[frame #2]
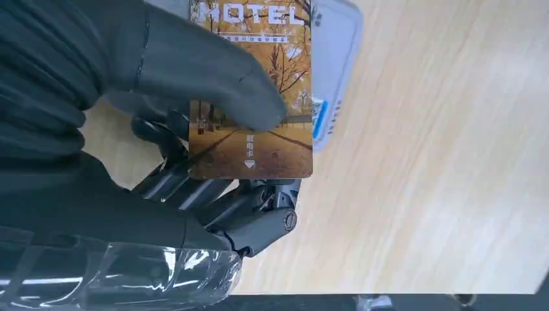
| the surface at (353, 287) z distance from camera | 23.8 centimeters. |
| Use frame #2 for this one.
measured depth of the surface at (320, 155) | 18.5 centimeters. |
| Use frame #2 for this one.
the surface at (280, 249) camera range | 19.9 centimeters. |
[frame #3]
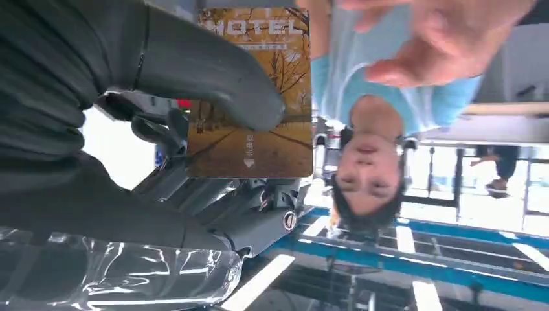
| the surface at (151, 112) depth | 128.9 centimeters. |
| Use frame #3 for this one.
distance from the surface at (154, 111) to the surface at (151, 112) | 1.9 centimeters. |
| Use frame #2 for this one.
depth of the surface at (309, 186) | 19.0 centimeters. |
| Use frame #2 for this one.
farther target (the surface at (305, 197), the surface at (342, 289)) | The surface at (342, 289). |
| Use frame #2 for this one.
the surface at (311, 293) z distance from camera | 22.3 centimeters. |
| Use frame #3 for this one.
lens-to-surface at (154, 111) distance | 130.6 centimeters. |
